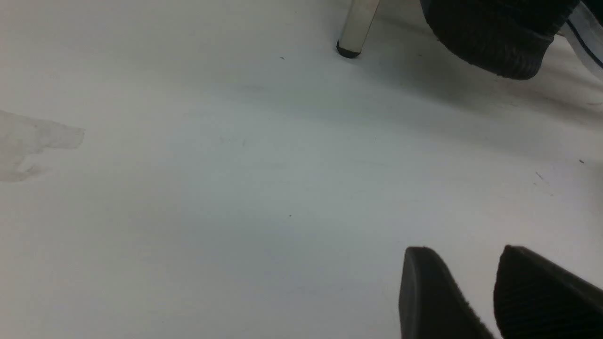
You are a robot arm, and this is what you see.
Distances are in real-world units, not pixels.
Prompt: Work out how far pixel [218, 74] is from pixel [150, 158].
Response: 3.8 in

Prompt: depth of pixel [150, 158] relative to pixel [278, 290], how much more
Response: 1.3 in

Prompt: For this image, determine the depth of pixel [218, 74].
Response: 12.7 in

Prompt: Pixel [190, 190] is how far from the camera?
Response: 9.8 in

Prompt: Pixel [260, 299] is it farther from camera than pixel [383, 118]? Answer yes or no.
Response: no

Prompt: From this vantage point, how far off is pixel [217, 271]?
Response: 8.7 in

